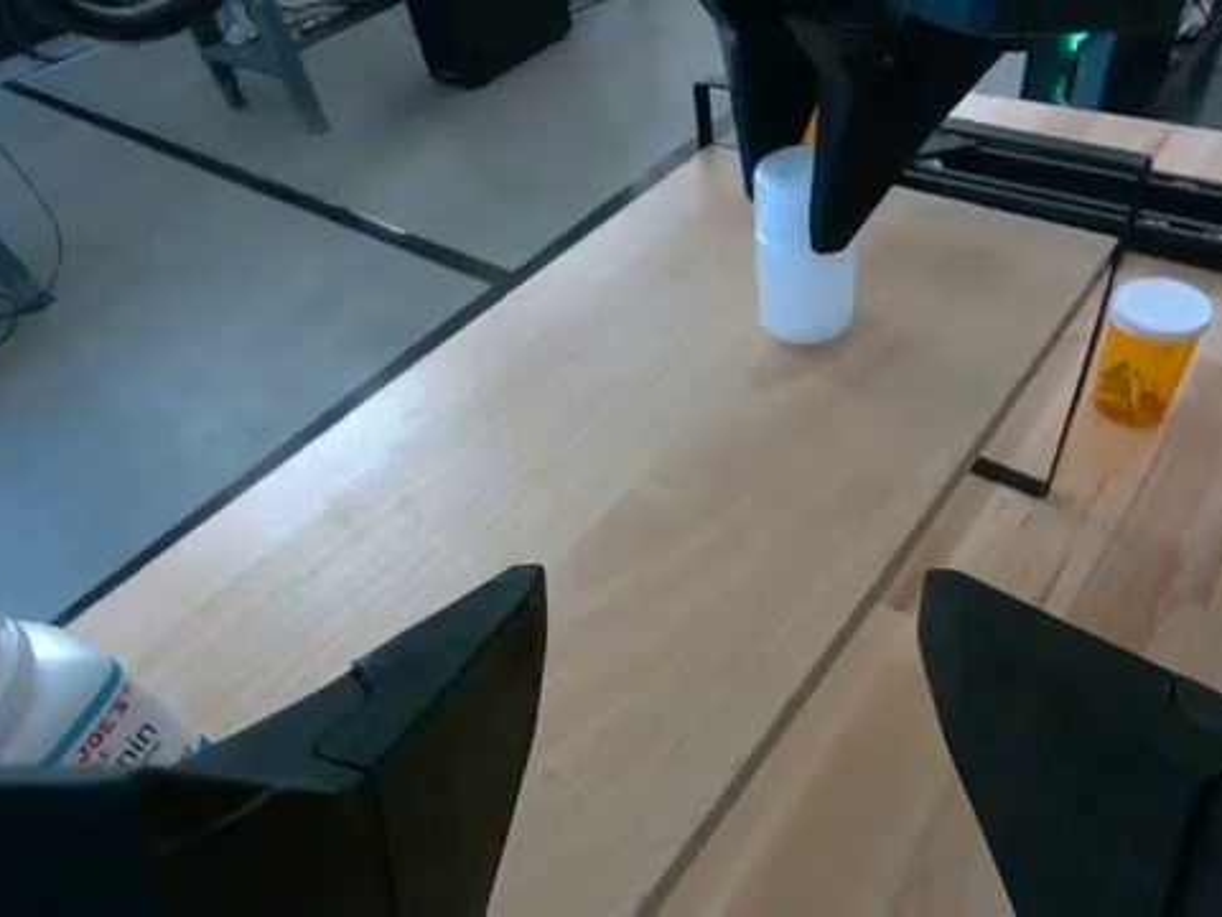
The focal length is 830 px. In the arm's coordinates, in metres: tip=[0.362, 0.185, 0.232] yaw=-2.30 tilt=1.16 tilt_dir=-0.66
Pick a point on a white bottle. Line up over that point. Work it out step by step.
White bottle: pixel (808, 281)
Where the gripper would land: (787, 878)
Gap right in the picture ≈ 0.025 m
Gap up in the picture ≈ 0.179 m
Picture right, in the arm's axes = (cos(yaw), sin(yaw)) = (cos(-2.30), sin(-2.30)) = (-0.666, -0.746)
Picture up, in the arm's axes = (-sin(yaw), cos(yaw)) = (0.746, -0.666)
Move = gap right · picture right + gap up · picture up = 0.025 · (-0.666, -0.746) + 0.179 · (0.746, -0.666) = (0.117, -0.138) m
Goal = tip + move = (0.362, 0.185) + (0.117, -0.138) = (0.479, 0.047) m
Distance to move = √(0.117² + (-0.138)²) = 0.181 m
Already lined up (within 0.02 m)? 0.181 ≥ 0.02, so no
